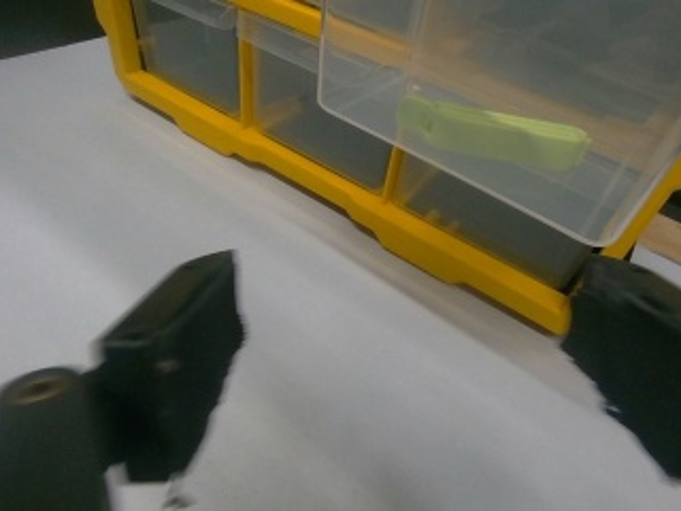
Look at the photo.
Would someone who claims the lime-green clip lies right of the image centre be mistaken?
Answer:
No
Would the lime-green clip sit on the right once the photo is rotated through 180 degrees?
Answer:
No
